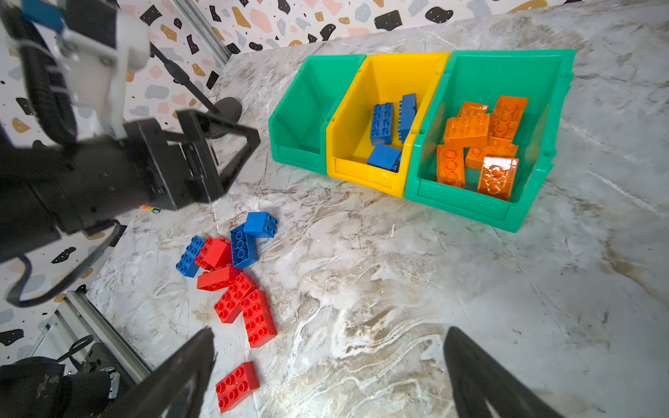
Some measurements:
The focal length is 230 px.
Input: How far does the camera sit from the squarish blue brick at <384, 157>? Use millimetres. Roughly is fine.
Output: Around 324 millimetres.
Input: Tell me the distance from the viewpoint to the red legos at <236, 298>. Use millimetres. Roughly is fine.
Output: It's roughly 345 millimetres from the lens.
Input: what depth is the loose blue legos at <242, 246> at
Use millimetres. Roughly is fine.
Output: Roughly 393 millimetres from the viewpoint.
